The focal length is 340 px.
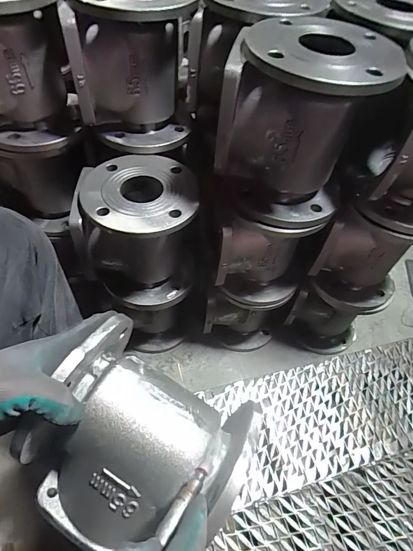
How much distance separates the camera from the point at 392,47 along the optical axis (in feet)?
1.33

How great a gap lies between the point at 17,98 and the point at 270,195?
1.278 ft

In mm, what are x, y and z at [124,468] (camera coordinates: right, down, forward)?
(-78, 183, 319)

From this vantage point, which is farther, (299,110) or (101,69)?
(101,69)

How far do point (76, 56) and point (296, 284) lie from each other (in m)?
0.50

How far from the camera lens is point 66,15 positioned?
42.9 cm

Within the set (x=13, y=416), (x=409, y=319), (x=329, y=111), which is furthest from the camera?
(x=409, y=319)

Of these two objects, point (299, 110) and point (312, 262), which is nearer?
point (299, 110)

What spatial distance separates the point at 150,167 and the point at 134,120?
82 millimetres

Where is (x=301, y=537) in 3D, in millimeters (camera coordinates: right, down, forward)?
(121, 334, 430)

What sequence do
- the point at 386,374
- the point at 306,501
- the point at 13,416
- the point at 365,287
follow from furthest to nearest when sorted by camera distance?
the point at 365,287
the point at 386,374
the point at 306,501
the point at 13,416

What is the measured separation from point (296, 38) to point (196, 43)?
0.505 ft

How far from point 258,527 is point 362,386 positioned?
0.27 m

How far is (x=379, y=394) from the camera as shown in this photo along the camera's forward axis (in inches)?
21.86

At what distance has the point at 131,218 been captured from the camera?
1.567 ft

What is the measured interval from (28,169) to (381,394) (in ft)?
2.40

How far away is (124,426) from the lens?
0.32 metres

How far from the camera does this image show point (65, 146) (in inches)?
21.82

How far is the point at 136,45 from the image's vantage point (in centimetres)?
46.6

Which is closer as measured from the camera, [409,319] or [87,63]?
[87,63]

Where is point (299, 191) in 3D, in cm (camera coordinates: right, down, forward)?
(12.9, -11.6, 48.2)

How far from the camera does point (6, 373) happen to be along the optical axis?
0.898 feet

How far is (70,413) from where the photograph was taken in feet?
0.94
